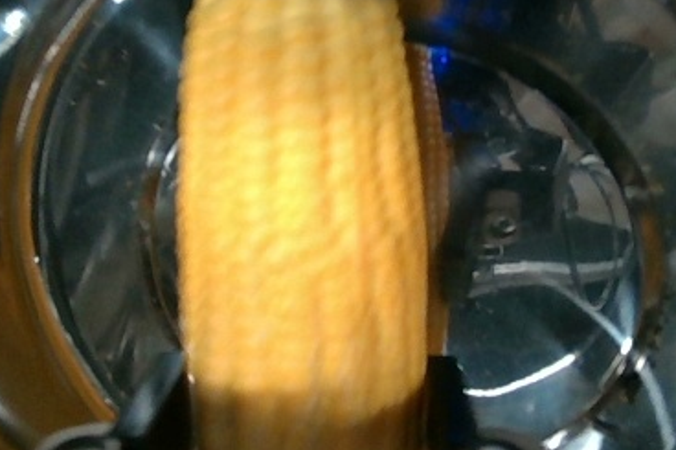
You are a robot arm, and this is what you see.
Measured from the camera, the corn near x=304, y=252 is 13.3 cm away.
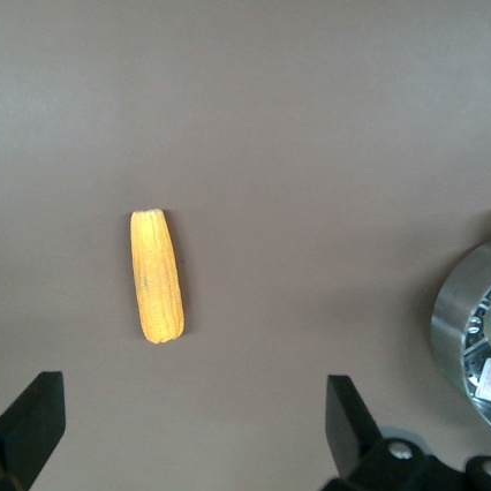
Measured from the camera, the corn is 49.6 cm away.
